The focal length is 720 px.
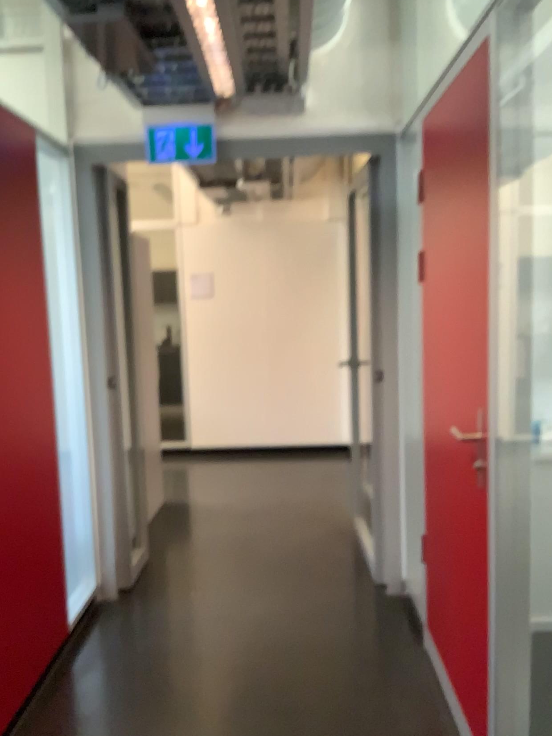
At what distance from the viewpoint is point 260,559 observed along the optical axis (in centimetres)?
400

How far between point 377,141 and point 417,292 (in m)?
0.86

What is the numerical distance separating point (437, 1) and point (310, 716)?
2942 mm

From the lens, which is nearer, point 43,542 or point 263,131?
point 43,542

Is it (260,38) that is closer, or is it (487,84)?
(487,84)

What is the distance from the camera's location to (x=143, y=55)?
2.44 meters

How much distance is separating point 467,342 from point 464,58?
2.60ft

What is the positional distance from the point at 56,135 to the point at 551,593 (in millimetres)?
2756

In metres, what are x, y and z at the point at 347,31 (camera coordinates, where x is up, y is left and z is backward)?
(1.49, -0.32, -3.24)

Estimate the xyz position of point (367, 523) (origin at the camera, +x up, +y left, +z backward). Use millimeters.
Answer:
(-829, -489, -3856)

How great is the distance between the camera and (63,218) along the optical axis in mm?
3249

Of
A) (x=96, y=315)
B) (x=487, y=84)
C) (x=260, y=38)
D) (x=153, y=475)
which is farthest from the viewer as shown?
(x=153, y=475)

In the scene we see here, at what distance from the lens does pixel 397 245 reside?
11.0ft

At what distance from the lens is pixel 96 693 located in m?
2.66

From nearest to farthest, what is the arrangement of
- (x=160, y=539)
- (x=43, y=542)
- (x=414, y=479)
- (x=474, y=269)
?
(x=474, y=269)
(x=43, y=542)
(x=414, y=479)
(x=160, y=539)

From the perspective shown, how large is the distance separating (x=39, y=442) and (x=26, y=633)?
700 millimetres

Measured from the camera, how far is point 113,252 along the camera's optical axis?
3722mm

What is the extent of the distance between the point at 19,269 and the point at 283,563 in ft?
7.17

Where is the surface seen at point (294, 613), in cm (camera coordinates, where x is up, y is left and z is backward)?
(-113, -8, -331)

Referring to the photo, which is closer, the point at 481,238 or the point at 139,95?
the point at 481,238

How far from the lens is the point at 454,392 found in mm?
2291

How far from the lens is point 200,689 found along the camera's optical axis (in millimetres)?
2664

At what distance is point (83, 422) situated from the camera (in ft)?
11.4
